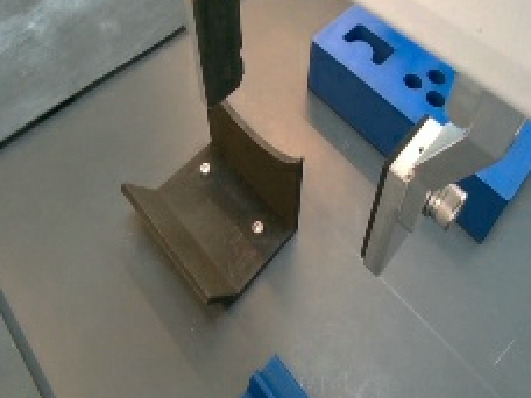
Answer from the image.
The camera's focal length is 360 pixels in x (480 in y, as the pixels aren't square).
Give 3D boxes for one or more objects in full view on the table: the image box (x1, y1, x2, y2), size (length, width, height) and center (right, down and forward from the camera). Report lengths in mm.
- black plastic bracket: [121, 102, 303, 303]; [118, 106, 61]; [-48, 8, 323] mm

